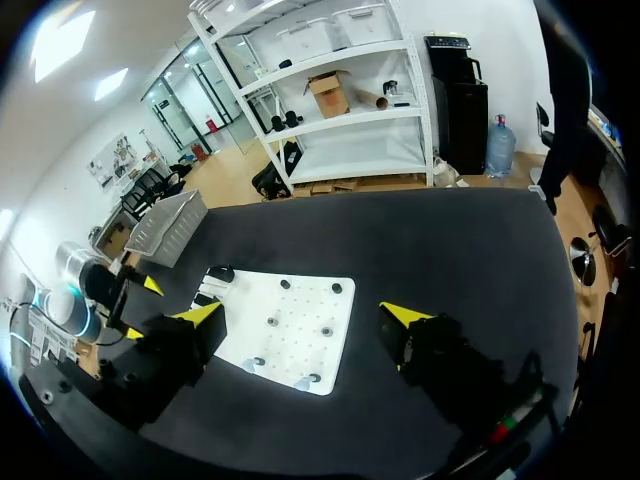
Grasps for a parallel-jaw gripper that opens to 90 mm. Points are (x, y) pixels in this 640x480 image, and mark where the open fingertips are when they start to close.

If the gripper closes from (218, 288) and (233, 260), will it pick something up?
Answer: Yes

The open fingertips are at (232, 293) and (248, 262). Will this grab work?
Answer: No

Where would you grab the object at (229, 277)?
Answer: [[218, 286], [231, 262]]

